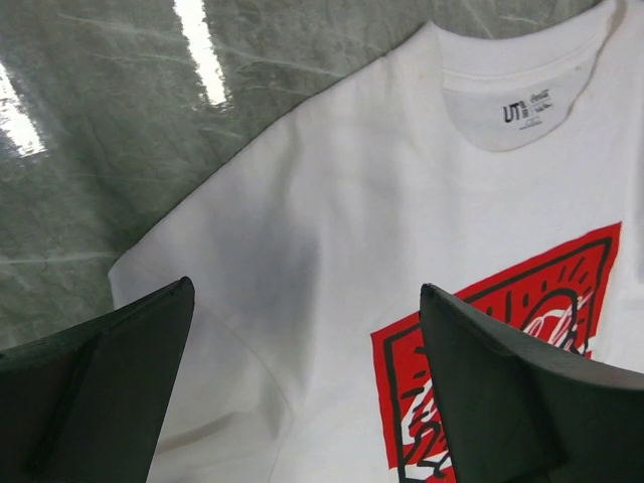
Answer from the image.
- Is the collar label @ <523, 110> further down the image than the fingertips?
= no
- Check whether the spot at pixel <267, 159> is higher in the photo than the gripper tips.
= yes
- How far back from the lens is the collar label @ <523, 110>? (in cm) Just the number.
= 24.9
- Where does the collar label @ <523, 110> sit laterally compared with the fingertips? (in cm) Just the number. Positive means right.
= 13.4
